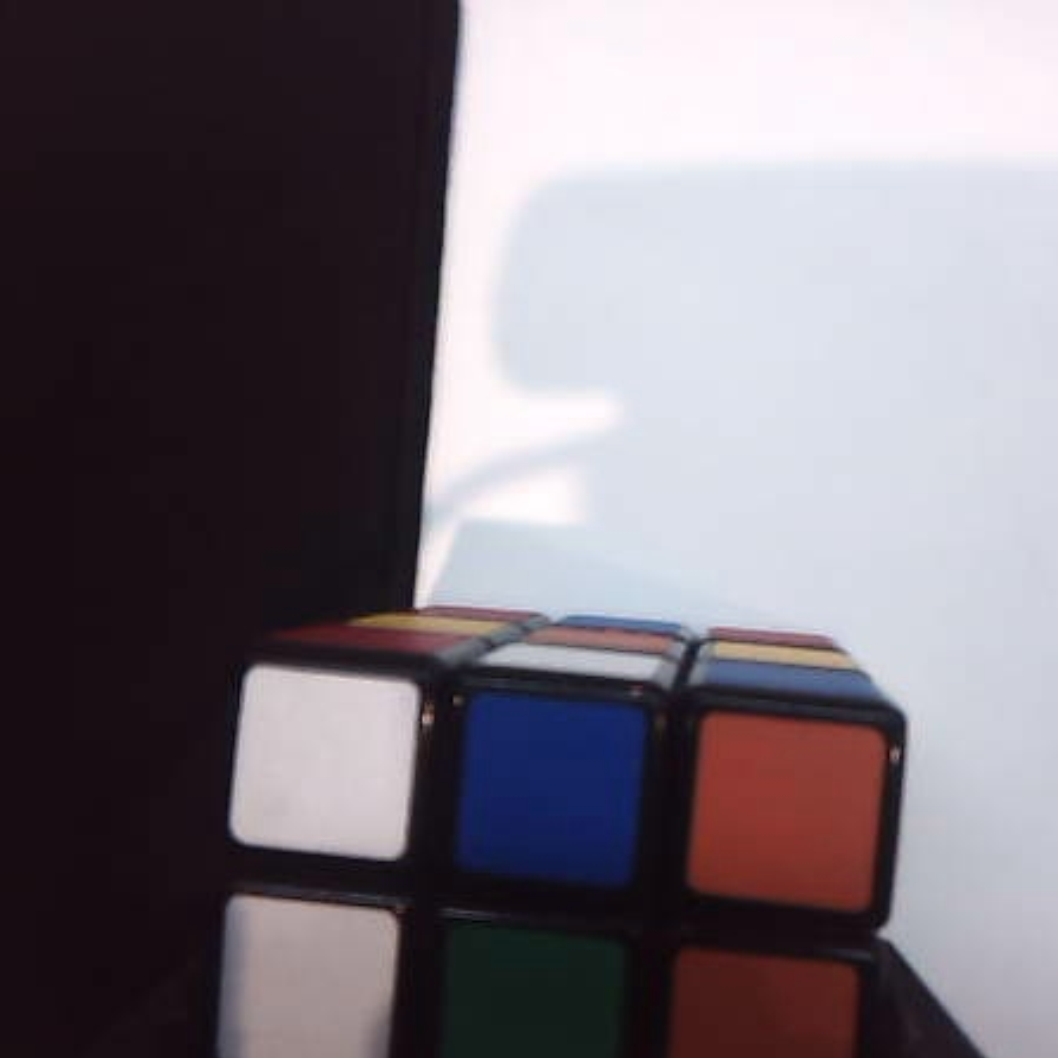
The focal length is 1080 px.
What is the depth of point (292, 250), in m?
0.145
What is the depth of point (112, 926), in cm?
15.1
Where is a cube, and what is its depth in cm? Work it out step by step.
Pixel: (793, 746)
Edges: (682, 776), (898, 793)
Size in pixels = √((898 − 682)² + (793 − 776)²) = 217 px
Real size ≈ 1.7 cm
Distance from the camera = focal length × real size ÷ size in pixels = 1080 × 1.7 ÷ 217 = 8.5 cm
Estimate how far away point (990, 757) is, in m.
0.144
